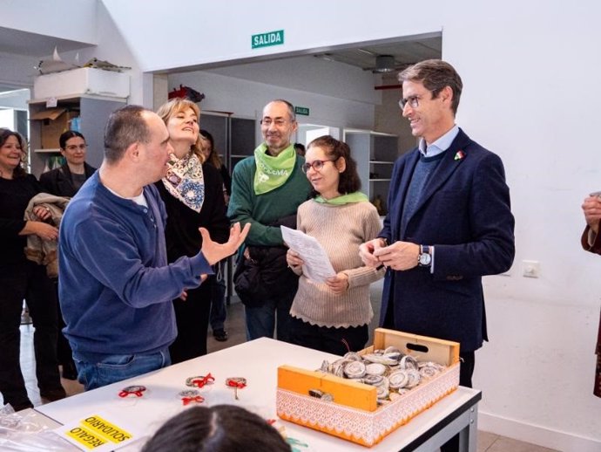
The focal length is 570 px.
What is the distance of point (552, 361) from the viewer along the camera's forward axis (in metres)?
2.88

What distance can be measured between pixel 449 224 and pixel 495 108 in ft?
4.64

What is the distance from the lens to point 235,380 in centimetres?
164

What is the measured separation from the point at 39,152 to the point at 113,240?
4.20 metres

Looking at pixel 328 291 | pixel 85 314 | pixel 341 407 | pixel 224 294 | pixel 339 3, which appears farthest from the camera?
pixel 224 294

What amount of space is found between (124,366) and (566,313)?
2.16m

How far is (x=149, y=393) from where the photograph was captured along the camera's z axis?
156cm

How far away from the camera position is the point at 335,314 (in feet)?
7.55

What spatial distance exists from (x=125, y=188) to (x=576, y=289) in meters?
2.20

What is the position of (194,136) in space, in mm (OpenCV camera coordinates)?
(-458, -387, 2465)

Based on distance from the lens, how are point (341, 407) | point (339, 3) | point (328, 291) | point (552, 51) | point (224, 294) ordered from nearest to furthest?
point (341, 407), point (328, 291), point (552, 51), point (339, 3), point (224, 294)

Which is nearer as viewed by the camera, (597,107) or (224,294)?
(597,107)

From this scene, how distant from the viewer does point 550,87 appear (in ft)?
9.10

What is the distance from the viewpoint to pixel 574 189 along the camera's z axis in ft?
9.06

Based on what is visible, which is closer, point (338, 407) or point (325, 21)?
point (338, 407)

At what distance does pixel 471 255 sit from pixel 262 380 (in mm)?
724

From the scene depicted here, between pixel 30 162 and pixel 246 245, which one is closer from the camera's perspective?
pixel 246 245

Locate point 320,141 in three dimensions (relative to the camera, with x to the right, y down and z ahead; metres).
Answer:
(0.09, -0.37, 2.49)

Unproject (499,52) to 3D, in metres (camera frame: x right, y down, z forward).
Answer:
(1.01, -0.88, 2.90)

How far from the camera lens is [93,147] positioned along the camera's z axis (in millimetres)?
4883

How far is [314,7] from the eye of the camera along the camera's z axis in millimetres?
3580

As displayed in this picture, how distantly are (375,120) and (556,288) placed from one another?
22.7 ft

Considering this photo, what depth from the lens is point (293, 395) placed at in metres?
1.36
